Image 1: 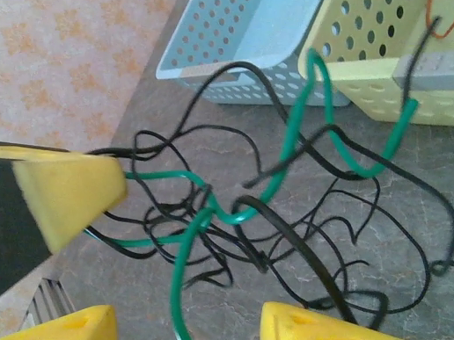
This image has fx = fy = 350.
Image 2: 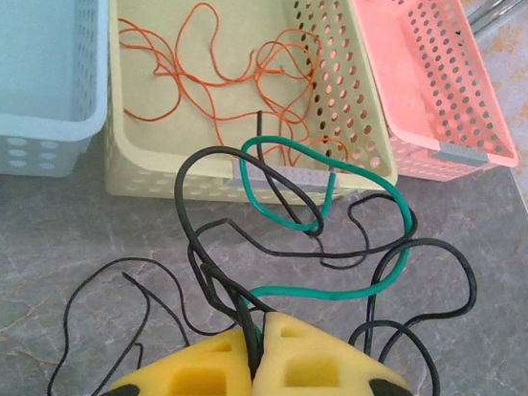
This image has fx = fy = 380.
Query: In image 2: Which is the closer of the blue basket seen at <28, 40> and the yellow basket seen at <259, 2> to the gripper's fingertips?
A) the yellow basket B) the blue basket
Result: B
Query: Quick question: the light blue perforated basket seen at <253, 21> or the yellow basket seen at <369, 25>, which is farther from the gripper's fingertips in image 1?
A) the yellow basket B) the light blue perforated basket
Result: B
